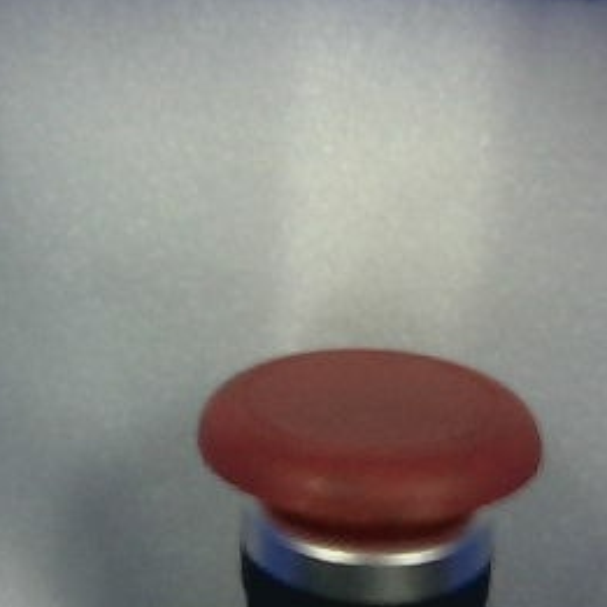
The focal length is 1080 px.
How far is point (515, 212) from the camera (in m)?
0.14
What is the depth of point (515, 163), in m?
0.14
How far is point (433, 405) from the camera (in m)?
0.13
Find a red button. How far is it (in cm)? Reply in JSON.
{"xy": [370, 447], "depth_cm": 12.0}
